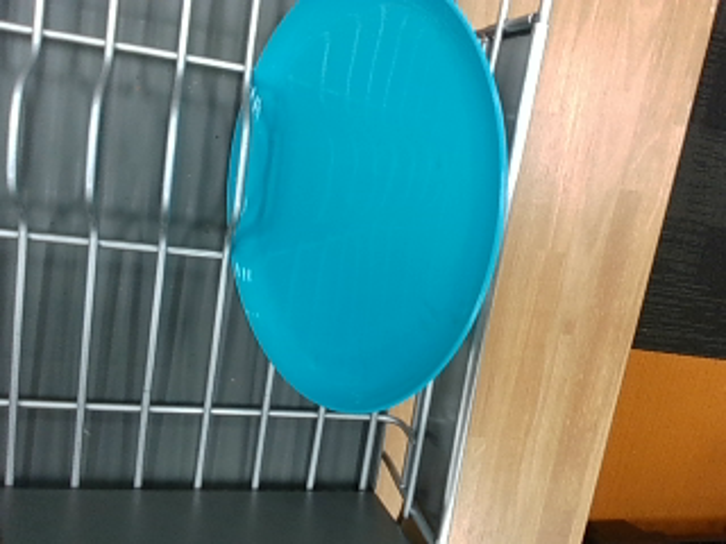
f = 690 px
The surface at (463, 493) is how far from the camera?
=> 47.0 cm
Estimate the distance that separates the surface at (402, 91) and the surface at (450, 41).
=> 3.0 cm
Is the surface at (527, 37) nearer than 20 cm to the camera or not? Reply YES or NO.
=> NO
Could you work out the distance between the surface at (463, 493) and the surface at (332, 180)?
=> 26.6 cm
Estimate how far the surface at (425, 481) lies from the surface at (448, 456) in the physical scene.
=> 3.1 cm
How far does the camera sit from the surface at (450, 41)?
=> 24.4 cm
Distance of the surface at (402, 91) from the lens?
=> 26.7 cm
